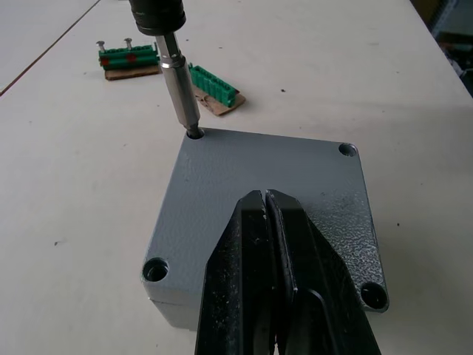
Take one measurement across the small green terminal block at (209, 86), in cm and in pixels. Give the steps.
Real span ≈ 1.4 cm
Edge pixels: (206, 92), (216, 77)
Span in the image = √((216 - 206)² + (92 - 77)²) = 18 px
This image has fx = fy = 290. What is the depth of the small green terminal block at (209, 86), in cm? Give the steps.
Depth = focal length × real span / span in the image = 290 × 1.4 / 18 = 22.6 cm
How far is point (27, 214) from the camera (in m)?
0.16
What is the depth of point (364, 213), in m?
0.11
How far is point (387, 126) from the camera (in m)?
0.23
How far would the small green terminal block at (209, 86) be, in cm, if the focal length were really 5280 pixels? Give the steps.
Depth = focal length × real span / span in the image = 5280 × 1.4 / 18 = 410.7 cm
